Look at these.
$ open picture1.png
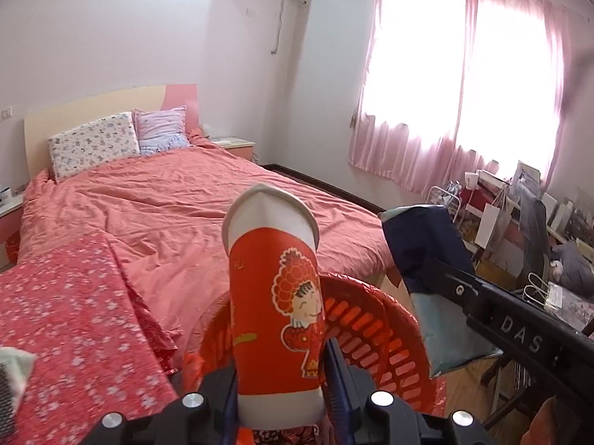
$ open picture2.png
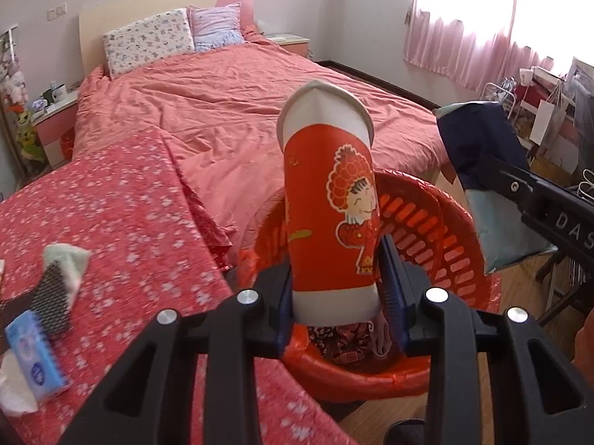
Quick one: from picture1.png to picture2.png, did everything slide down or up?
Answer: up
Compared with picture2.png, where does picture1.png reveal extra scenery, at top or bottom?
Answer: top
